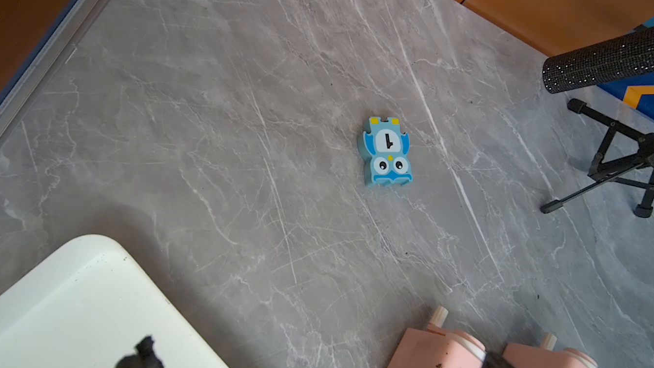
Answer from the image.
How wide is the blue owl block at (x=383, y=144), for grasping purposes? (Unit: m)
0.054 meters.
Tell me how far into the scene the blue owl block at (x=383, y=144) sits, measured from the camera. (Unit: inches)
13.8 inches.
